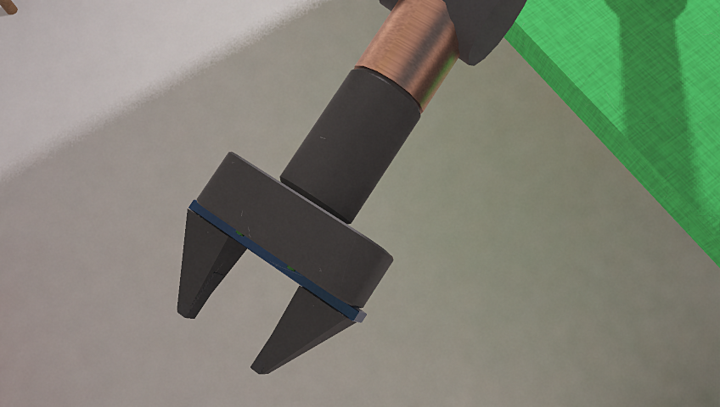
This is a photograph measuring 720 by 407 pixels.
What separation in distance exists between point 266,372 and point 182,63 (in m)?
1.32

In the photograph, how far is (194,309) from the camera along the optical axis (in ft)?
1.11

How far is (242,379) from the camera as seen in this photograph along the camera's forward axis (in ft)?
4.10

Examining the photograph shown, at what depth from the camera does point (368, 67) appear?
331 mm

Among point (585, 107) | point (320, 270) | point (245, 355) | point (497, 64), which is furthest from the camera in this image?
point (497, 64)

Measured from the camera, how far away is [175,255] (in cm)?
134.3

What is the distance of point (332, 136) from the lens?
323 millimetres

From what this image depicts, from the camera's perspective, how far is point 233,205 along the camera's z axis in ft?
1.06

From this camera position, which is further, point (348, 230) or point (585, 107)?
point (585, 107)

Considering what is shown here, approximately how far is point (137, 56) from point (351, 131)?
1.36m

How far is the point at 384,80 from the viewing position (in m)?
0.33

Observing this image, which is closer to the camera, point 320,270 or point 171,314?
point 320,270

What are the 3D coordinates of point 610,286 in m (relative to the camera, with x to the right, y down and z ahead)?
(0.523, 0.173, 1.313)

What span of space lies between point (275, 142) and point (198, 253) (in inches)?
44.11

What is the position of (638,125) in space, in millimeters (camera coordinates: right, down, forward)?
(239, -67, 540)

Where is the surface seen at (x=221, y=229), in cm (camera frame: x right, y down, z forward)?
(-7.5, 1.4, 33.9)

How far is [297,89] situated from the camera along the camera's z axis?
1.49 metres

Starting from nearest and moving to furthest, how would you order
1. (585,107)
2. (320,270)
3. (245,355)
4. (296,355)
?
(320,270) → (296,355) → (585,107) → (245,355)

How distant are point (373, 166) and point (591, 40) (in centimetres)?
34.3

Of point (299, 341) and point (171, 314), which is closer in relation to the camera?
point (299, 341)

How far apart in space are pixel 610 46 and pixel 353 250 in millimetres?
389

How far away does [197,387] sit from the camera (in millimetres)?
1245

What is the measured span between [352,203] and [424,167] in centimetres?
109.9
